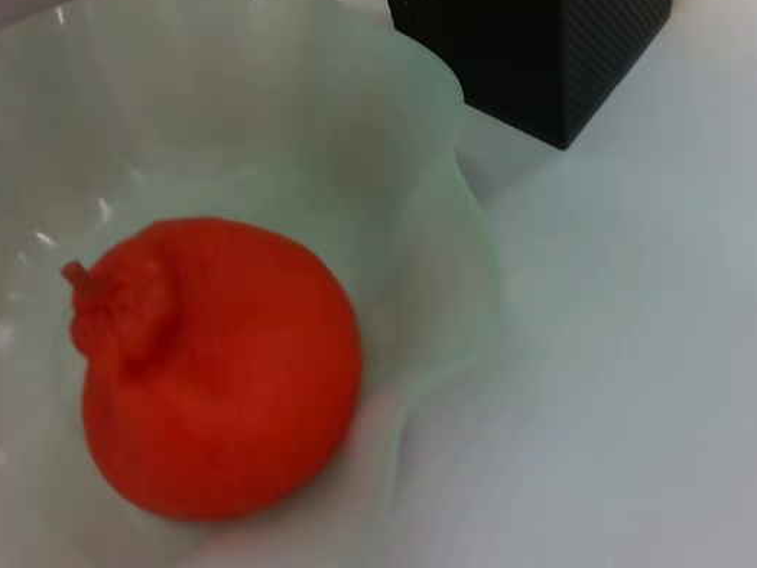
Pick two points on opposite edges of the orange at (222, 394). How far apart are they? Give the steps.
Actual span ≈ 8.2 cm
Endpoints: (200, 218), (238, 517)
Span in pixels = √((238 - 200)² + (517 - 218)²) = 301 px
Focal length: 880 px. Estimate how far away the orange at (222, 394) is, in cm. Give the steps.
Depth = focal length · actual span / span in pixels = 880 · 8.2 / 301 = 24.0 cm
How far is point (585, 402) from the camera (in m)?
0.257
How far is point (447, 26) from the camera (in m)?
0.284
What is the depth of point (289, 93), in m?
0.297
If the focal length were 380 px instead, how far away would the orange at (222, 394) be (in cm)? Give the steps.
Depth = focal length · actual span / span in pixels = 380 · 8.2 / 301 = 10.4 cm
